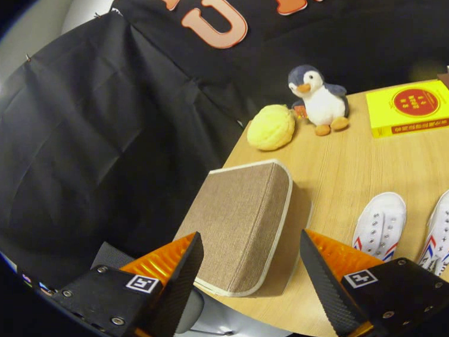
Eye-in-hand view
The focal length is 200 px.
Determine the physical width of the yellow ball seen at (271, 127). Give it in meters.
about 0.157 m
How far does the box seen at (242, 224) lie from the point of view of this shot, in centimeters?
about 27.5 cm
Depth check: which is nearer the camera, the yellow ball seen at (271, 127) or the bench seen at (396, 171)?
the bench
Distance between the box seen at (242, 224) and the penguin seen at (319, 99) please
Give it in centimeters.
about 44.3 cm
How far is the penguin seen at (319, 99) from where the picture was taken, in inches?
about 20.3 in
